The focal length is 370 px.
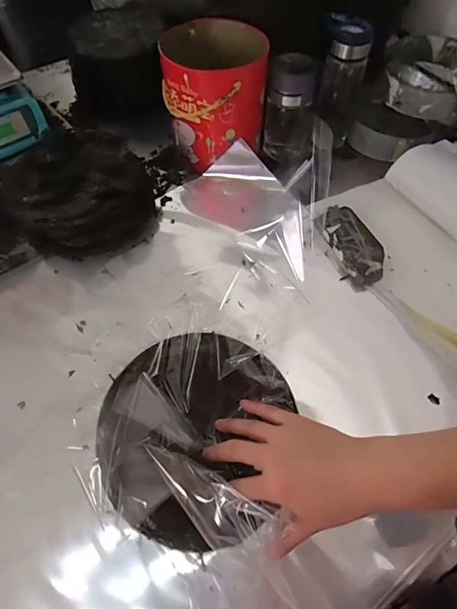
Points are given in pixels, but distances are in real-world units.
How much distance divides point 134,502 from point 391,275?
463 millimetres

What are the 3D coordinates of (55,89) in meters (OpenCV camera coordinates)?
(-0.399, -0.498, 0.859)

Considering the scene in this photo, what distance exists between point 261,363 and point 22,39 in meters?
1.587

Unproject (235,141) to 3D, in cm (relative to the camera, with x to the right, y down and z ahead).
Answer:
(1.2, -28.2, 64.6)

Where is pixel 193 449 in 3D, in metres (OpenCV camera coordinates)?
(-0.035, 0.143, 0.370)

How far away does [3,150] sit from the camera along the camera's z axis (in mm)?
589

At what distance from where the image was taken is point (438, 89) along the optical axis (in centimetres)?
66.4

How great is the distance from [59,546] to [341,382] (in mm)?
369

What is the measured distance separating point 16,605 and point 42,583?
27 mm

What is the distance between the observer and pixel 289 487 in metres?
0.309

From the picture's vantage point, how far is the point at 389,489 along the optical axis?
290mm

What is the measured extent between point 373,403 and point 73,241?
47.6 cm

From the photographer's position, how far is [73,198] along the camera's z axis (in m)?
0.530

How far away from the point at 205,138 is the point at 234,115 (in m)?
0.064

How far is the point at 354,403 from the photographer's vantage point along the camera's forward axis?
47.5cm

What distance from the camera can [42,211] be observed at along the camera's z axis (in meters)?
0.522

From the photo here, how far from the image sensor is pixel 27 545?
388 mm

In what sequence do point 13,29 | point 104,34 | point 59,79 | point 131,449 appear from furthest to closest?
point 13,29 > point 59,79 > point 104,34 > point 131,449

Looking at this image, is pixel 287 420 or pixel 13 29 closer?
pixel 287 420

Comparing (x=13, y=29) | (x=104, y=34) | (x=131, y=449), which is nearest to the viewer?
(x=131, y=449)

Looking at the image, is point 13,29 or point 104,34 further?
point 13,29

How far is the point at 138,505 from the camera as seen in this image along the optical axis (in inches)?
12.37
